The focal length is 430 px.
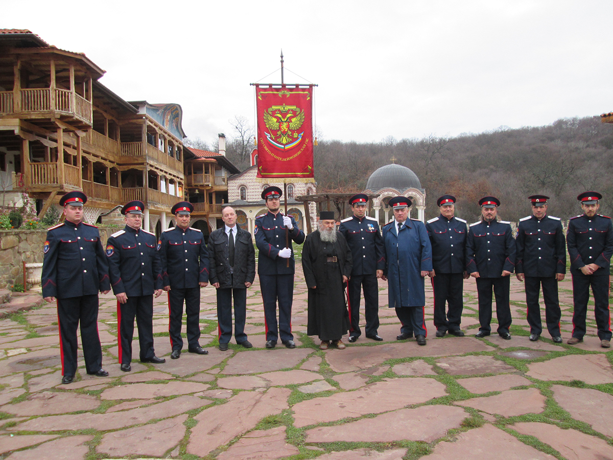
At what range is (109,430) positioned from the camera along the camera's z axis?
304 centimetres

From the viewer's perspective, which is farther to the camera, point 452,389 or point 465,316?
point 465,316

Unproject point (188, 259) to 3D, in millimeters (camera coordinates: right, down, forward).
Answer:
(-1406, 357, 5148)

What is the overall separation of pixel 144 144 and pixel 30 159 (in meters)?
6.18

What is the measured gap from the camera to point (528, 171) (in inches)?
2014

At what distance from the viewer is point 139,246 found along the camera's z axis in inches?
190

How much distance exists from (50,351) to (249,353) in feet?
8.18

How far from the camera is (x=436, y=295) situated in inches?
226

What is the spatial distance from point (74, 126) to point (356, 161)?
1700 inches

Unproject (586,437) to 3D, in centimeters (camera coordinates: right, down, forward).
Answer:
(179, 133, 276)

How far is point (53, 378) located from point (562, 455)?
435 centimetres

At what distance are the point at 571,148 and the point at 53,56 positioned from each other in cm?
5587

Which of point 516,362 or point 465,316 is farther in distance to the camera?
point 465,316

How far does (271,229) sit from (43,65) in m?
14.0

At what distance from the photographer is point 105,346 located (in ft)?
18.2

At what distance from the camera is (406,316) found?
559 cm

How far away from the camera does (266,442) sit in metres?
2.80

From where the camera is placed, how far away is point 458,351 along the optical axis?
481 centimetres

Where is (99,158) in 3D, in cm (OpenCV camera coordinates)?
(-951, -327, 1980)

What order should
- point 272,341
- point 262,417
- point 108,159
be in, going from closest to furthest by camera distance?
point 262,417, point 272,341, point 108,159

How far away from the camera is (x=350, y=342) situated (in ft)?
17.9

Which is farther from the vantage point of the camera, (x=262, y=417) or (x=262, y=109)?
(x=262, y=109)

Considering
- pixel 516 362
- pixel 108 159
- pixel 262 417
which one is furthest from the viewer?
pixel 108 159
